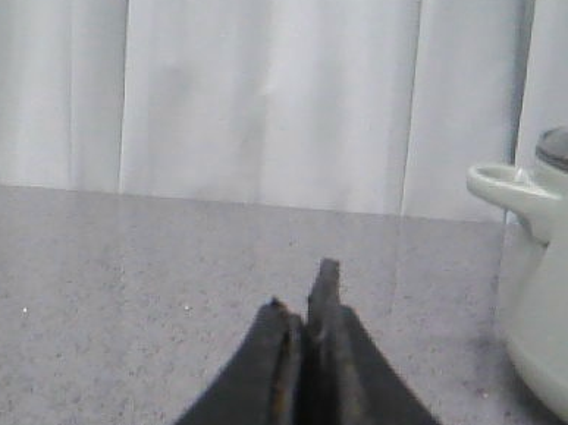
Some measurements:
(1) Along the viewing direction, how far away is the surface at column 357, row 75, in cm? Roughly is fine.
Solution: 76 centimeters.
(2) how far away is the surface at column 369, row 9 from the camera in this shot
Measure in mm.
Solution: 742 millimeters.
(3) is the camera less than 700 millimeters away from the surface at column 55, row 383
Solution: Yes.
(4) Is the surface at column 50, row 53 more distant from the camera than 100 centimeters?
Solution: No.
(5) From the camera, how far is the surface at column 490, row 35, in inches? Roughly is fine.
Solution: 29 inches.
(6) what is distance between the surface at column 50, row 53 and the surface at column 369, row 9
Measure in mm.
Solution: 343 millimeters.
